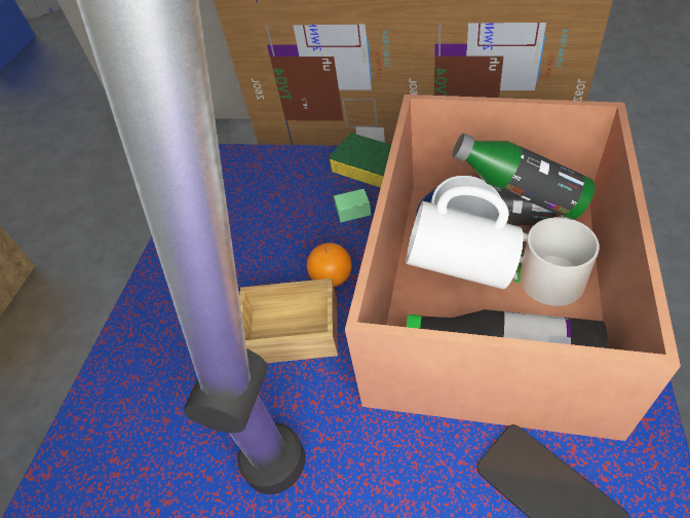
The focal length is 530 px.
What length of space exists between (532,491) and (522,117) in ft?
1.58

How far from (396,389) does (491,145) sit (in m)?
0.30

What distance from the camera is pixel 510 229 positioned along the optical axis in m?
0.54

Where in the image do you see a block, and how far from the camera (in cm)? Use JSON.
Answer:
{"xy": [352, 205], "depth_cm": 82.1}

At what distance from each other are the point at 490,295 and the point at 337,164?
35.3cm

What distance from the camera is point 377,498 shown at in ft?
1.84

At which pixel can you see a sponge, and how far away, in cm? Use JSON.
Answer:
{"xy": [360, 158], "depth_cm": 88.0}

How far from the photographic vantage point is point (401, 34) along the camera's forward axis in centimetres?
105.2

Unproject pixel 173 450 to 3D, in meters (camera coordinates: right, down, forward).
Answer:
(-0.199, 0.223, 0.630)

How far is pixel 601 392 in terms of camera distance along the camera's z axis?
19.46 inches

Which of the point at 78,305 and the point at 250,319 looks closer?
the point at 250,319

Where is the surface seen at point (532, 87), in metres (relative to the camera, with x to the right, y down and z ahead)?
(0.398, -0.364, 1.089)

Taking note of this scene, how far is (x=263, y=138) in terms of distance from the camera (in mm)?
1318

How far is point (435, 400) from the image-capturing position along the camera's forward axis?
22.82 inches

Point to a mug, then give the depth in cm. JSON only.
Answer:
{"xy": [466, 241], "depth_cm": 52.6}

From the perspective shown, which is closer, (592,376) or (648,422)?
(592,376)

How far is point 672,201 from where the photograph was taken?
1577 mm

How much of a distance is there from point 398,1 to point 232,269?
0.86m

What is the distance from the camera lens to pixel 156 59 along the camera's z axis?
0.20 meters
